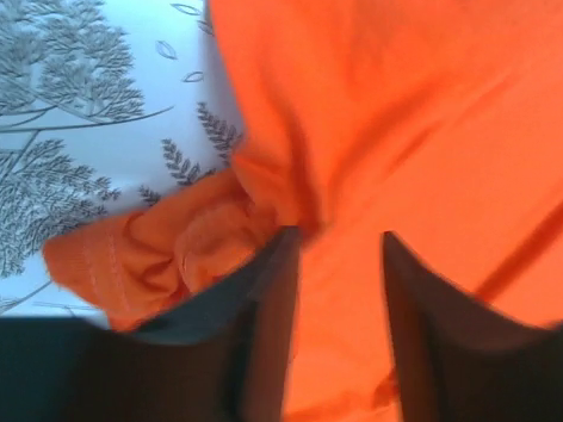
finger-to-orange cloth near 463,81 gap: 3.6 inches
